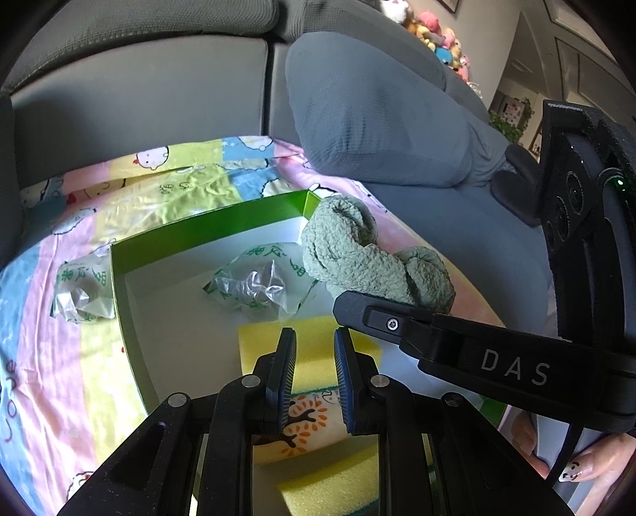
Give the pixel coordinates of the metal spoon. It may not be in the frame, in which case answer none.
none
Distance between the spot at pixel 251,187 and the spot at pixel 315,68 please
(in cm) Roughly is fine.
28 cm
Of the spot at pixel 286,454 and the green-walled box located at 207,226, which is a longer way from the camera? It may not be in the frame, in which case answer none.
the green-walled box located at 207,226
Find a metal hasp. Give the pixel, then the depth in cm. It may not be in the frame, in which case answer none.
none
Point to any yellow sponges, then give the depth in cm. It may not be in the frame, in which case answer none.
314,349, 15 cm
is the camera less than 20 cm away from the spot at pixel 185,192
no
